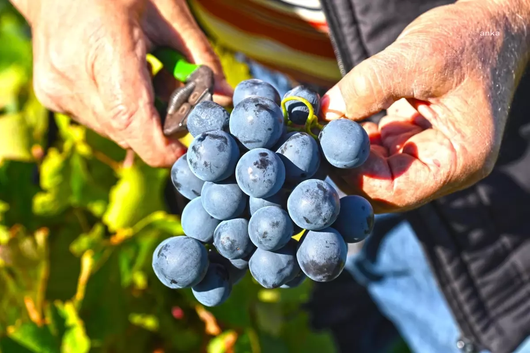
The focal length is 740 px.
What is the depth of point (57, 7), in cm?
40.0
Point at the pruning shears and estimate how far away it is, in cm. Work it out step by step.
Location: (185, 92)
Opposite edges: (182, 130), (183, 56)
Apparent span = sqrt((183 - 182)**2 + (130 - 56)**2) = 74 px
Actual span ~ 3.7 cm
Distance = focal length * actual span / apparent span = 740 * 3.7 / 74 = 37.0 cm
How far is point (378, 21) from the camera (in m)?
0.425
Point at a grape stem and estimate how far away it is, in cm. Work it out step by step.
Location: (308, 122)
Opposite edges: (283, 99), (318, 137)
Apparent span = sqrt((318 - 283)**2 + (137 - 99)**2) = 52 px
Actual span ~ 2.3 cm
Distance = focal length * actual span / apparent span = 740 * 2.3 / 52 = 32.7 cm
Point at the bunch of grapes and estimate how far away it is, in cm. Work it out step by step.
Location: (262, 195)
Opposite edges: (195, 297), (319, 98)
Apparent span = sqrt((319 - 195)**2 + (297 - 98)**2) = 234 px
Actual span ~ 10.2 cm
Distance = focal length * actual span / apparent span = 740 * 10.2 / 234 = 32.3 cm
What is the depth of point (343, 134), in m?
0.315
